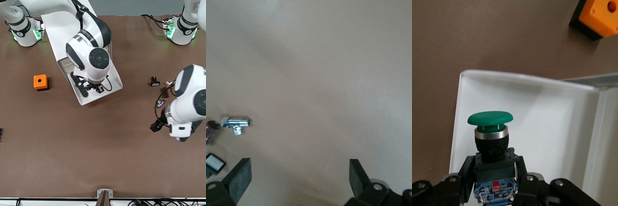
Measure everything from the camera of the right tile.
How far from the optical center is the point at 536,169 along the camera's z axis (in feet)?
0.995

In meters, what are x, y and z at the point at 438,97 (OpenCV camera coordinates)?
(-0.145, -0.010, 0.308)

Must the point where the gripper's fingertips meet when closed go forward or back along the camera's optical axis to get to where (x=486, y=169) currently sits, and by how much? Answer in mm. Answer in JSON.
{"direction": "back", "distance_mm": 33}

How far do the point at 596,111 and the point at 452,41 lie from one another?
0.272 meters

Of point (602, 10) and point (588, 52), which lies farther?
point (588, 52)

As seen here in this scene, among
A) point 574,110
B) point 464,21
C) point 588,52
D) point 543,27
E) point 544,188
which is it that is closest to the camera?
point 544,188

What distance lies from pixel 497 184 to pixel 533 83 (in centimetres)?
18.4

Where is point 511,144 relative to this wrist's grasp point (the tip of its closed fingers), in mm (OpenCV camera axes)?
(14, 12, 123)

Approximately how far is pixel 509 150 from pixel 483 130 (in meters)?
0.036

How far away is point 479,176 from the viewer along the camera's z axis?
129 millimetres

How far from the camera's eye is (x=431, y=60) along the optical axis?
0.973 feet

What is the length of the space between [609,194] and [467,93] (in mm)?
240

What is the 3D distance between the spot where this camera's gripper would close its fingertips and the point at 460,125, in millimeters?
113

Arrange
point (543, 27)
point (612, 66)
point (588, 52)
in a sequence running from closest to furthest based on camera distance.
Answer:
point (543, 27) → point (588, 52) → point (612, 66)

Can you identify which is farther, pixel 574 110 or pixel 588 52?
pixel 588 52

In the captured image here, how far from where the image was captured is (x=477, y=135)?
0.435 ft

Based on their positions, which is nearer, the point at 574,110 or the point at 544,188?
the point at 544,188

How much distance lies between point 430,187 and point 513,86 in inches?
7.73

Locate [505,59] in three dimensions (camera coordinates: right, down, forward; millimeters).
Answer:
(-21, -89, 338)

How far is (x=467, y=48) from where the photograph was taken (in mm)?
314

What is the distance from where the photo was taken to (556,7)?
35.8 centimetres

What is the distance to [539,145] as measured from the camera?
300 mm

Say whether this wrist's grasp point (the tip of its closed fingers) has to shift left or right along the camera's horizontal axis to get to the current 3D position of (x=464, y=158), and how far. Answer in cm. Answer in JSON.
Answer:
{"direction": "left", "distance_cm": 6.0}

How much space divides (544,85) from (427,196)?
0.760ft

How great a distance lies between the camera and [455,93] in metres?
0.316

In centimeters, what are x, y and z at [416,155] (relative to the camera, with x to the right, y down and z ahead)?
(-19.0, 10.1, 30.6)

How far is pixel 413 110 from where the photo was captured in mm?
296
